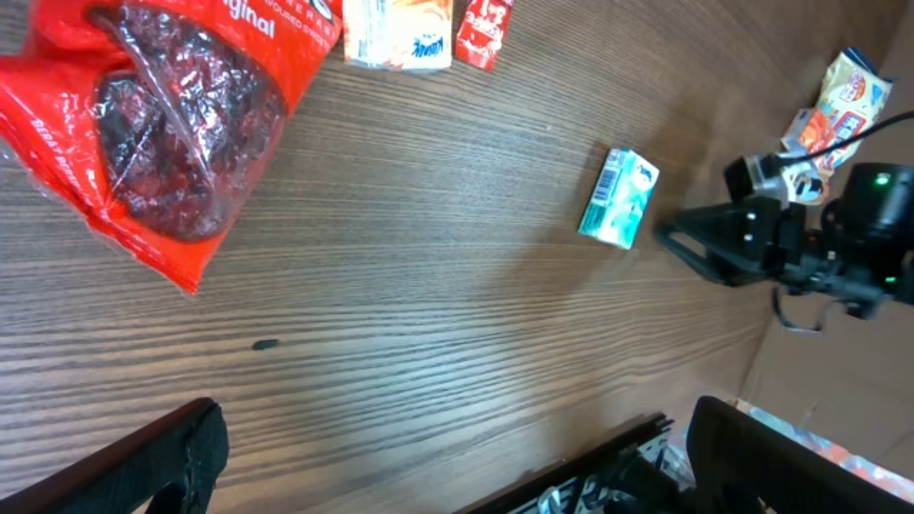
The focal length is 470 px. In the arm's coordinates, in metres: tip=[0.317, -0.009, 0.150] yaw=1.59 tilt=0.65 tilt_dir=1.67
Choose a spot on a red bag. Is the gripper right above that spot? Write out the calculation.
Red bag: pixel (153, 86)
Spot straight below the gripper: (242, 216)
Error right in the picture ~ -0.029 m
Error up in the picture ~ 0.061 m
Picture right, in the arm's axes = (cos(yaw), sin(yaw)) = (cos(1.59), sin(1.59)) = (-0.019, 1.000)
Picture up, in the arm's axes = (-sin(yaw), cos(yaw)) = (-1.000, -0.019)
Move = error right * picture right + error up * picture up = -0.029 * (-0.019, 1.000) + 0.061 * (-1.000, -0.019) = (-0.060, -0.030) m
Goal = tip + move = (0.317, -0.009) + (-0.060, -0.030) = (0.257, -0.039) m
Length of the move = sqrt((-0.060)**2 + (-0.030)**2) = 0.067 m
Lined up (within 0.02 m)? 0.067 >= 0.02, so no
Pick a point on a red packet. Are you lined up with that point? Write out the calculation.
Red packet: pixel (483, 29)
Spot straight below the gripper: (242, 216)
Error right in the picture ~ 0.141 m
Error up in the picture ~ 0.083 m
Picture right, in the arm's axes = (cos(yaw), sin(yaw)) = (cos(1.59), sin(1.59)) = (-0.019, 1.000)
Picture up, in the arm's axes = (-sin(yaw), cos(yaw)) = (-1.000, -0.019)
Move = error right * picture right + error up * picture up = 0.141 * (-0.019, 1.000) + 0.083 * (-1.000, -0.019) = (-0.086, 0.139) m
Goal = tip + move = (0.317, -0.009) + (-0.086, 0.139) = (0.231, 0.130) m
Length of the move = sqrt((-0.086)**2 + 0.139**2) = 0.163 m
Lined up (within 0.02 m)? 0.163 >= 0.02, so no
